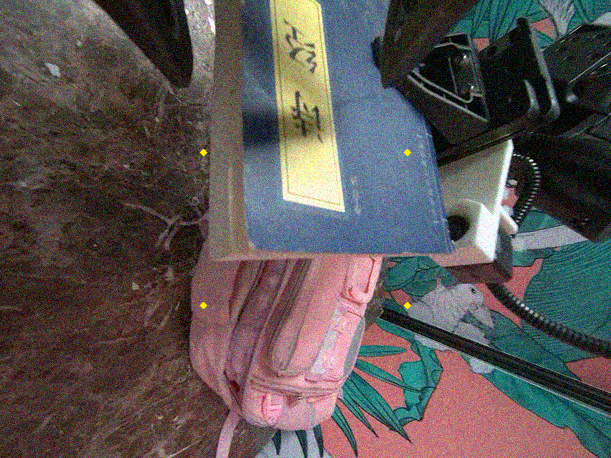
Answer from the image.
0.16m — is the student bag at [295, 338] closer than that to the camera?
no

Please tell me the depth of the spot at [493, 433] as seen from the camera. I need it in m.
0.563m

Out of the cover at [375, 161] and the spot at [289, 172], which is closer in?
the spot at [289, 172]

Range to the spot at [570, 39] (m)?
0.213m

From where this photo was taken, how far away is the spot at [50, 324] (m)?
0.174m

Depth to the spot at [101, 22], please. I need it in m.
0.165m

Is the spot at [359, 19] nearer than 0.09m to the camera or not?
no

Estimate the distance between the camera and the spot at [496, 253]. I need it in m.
0.147m

